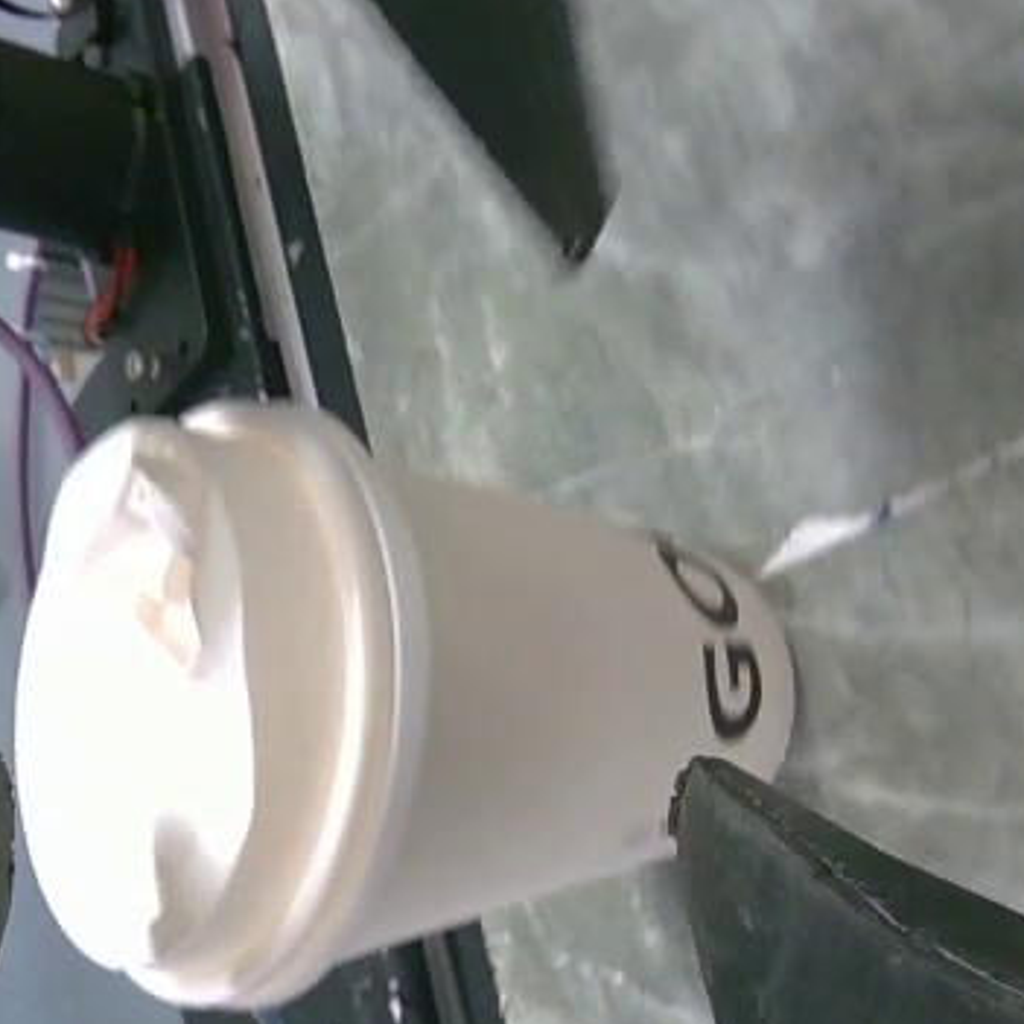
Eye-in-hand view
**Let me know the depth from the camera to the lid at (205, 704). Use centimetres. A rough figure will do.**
14

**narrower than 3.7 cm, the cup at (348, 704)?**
No

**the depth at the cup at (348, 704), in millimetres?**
138

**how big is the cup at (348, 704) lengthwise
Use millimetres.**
113

